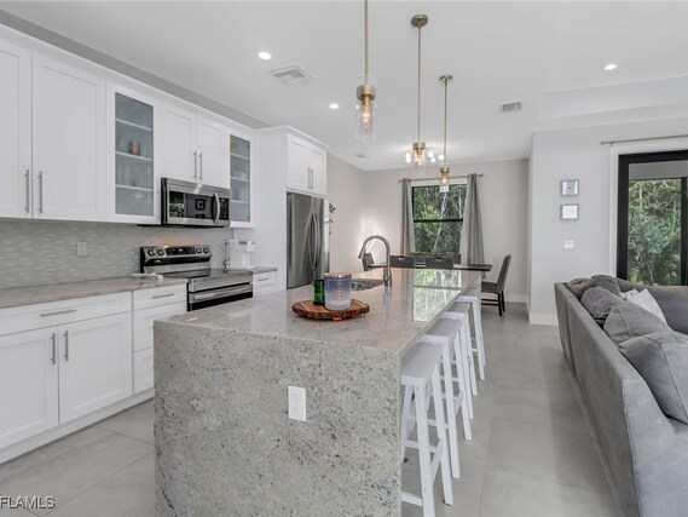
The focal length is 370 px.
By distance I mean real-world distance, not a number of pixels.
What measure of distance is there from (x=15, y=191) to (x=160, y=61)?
159 centimetres

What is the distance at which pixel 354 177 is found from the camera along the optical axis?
761 centimetres

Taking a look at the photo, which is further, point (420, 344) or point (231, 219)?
point (231, 219)

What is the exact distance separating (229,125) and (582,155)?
4.60m

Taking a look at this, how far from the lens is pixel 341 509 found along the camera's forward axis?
4.03 feet

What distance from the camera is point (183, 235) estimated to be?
383 cm

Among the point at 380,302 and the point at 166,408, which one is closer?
the point at 166,408

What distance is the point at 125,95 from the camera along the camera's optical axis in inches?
117

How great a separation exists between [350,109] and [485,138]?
244 centimetres

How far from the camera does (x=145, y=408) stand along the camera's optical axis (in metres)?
2.85

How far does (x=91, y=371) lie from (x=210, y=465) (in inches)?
61.6

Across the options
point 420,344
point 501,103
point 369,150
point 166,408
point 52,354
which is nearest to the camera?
point 166,408

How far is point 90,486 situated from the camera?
1945 mm

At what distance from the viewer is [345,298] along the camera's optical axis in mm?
1571

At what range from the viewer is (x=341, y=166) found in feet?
23.0

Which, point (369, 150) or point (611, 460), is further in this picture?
point (369, 150)

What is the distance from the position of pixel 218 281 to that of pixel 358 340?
2.54 metres

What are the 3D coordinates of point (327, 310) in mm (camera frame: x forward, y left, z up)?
(1561, 69, -220)

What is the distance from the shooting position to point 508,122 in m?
4.77

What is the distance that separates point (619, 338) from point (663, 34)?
304 cm

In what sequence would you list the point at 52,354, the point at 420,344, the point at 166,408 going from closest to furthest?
the point at 166,408, the point at 420,344, the point at 52,354

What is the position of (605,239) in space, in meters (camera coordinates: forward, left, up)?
(4.85, -3.55, 0.26)

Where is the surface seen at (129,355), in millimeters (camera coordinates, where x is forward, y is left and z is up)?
(2765, 1569, -711)
